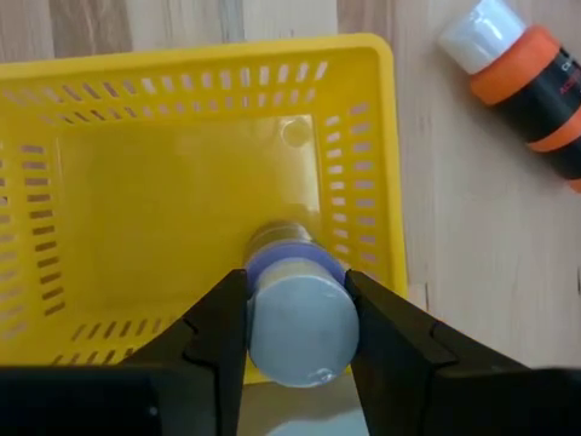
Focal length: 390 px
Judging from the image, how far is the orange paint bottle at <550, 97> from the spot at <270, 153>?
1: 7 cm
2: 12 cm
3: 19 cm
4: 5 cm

2: 12 cm

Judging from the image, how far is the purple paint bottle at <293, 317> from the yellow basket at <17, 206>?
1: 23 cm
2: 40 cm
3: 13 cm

3: 13 cm

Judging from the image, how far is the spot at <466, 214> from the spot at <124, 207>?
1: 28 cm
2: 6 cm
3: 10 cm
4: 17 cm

4: 17 cm

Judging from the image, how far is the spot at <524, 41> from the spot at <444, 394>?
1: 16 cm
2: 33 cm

1: 16 cm

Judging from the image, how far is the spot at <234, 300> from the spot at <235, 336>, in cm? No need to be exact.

1 cm.

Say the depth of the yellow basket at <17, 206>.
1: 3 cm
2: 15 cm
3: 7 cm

2: 15 cm

